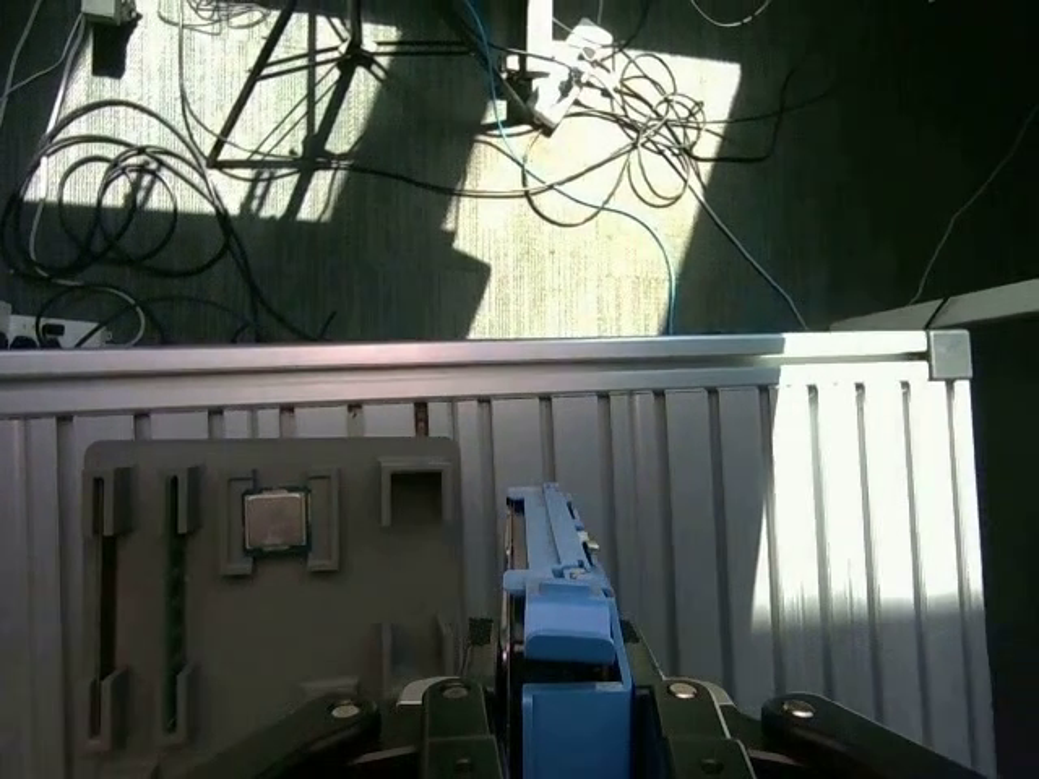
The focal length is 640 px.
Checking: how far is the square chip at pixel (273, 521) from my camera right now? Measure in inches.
Approx. 14.2 inches
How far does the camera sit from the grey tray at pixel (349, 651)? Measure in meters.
Approx. 0.374 meters
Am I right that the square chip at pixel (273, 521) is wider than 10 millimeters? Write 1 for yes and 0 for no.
1
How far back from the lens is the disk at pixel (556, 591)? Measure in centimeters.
Approx. 13.5 centimeters
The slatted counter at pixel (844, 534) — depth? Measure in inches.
Approx. 18.2 inches
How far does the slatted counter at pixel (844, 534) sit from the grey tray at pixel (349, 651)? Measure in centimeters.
Approx. 34.9 centimeters
